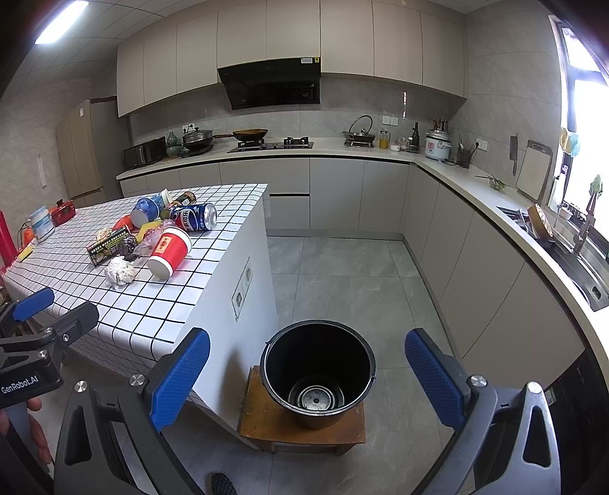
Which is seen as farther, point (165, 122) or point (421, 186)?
point (165, 122)

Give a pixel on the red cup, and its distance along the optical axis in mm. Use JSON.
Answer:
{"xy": [169, 251], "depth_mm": 349}

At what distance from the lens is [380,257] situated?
6.064ft

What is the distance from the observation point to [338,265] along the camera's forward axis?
69.47 inches

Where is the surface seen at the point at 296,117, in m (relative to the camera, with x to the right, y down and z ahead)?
(-0.097, -1.377, 1.923)

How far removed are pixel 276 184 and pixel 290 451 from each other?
1778mm

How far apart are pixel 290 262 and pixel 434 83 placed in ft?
6.502

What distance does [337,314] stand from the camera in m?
1.376

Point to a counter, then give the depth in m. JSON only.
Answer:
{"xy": [495, 206], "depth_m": 0.812}

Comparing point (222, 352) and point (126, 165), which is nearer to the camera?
point (222, 352)

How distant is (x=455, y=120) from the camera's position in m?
1.596

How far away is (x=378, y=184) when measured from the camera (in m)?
1.742

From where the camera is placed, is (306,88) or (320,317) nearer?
(320,317)

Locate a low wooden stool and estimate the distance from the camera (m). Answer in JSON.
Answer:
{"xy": [301, 430], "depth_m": 0.508}

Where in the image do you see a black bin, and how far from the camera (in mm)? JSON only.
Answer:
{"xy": [318, 371], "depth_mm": 619}

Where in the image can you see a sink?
[583, 269]

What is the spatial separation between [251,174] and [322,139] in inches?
32.31

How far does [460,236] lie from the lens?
1.045m

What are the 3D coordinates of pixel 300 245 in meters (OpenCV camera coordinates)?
(-0.052, -0.146, 2.005)

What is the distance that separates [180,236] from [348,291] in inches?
50.94

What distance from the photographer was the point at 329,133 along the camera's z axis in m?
2.002

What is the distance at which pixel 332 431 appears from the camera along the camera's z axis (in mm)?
502
